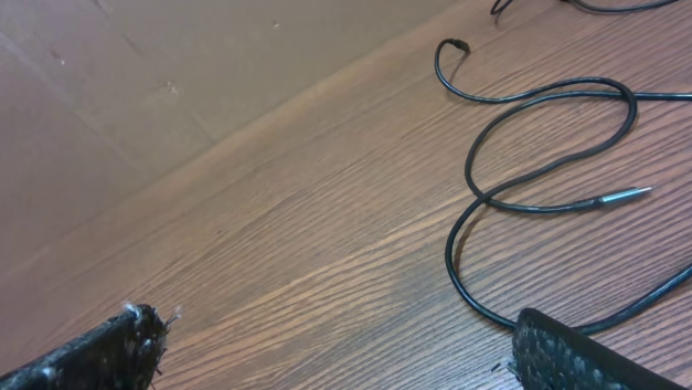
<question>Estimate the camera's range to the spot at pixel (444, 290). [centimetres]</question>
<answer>25.1 centimetres</answer>
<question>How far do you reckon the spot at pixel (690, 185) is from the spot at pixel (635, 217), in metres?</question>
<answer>0.039 metres</answer>
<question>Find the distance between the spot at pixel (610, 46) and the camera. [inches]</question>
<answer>13.4 inches</answer>
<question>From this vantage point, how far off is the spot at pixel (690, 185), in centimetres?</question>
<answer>22.5 centimetres</answer>
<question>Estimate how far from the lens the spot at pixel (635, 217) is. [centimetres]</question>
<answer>22.6 centimetres</answer>
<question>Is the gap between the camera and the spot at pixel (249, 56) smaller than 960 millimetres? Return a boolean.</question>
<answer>True</answer>
